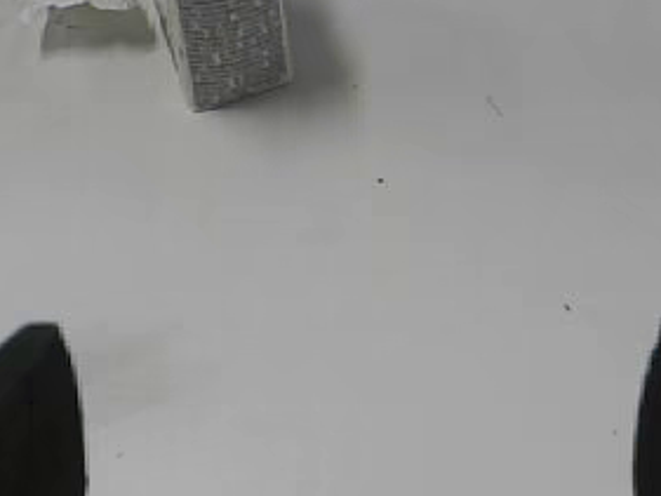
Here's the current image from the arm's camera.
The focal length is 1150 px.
If you measured from the camera, would the surface at 483,34 or the surface at 415,330 be closer?
Answer:
the surface at 415,330
In this image, which is closer: the surface at 445,48 or the surface at 518,384?
Answer:
the surface at 518,384
The surface at 163,327 is how far from the camera? Answer in centimetres.
Answer:
about 37.5cm
